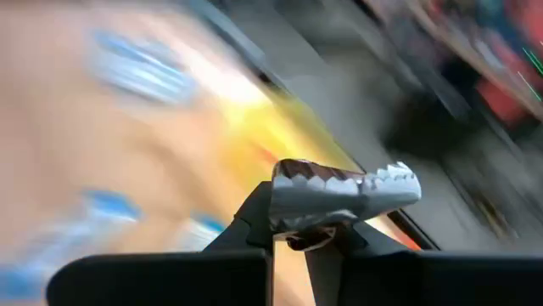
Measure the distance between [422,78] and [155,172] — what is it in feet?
10.129

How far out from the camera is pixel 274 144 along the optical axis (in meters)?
0.404

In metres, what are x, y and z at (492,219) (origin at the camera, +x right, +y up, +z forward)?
(1.987, -0.609, 2.439)

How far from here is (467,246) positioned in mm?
2009

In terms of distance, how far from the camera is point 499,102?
2472 mm

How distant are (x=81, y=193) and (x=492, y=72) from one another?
10.339 ft

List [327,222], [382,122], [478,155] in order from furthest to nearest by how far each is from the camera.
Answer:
[478,155]
[382,122]
[327,222]

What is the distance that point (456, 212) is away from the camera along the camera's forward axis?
225.8 cm

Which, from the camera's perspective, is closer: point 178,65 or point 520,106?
point 178,65

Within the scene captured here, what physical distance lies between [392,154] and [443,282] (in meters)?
2.470

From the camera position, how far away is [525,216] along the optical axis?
8.610ft

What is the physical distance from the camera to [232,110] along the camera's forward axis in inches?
16.30

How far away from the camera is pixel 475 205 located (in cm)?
248.1

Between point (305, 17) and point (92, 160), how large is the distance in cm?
351.1

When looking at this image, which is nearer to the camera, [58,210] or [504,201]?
[58,210]

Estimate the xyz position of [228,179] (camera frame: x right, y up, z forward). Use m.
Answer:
(-0.049, -0.034, 0.331)

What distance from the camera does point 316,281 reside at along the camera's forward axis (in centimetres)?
8.3

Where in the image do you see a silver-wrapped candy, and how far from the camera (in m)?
(339, 195), 0.064 m
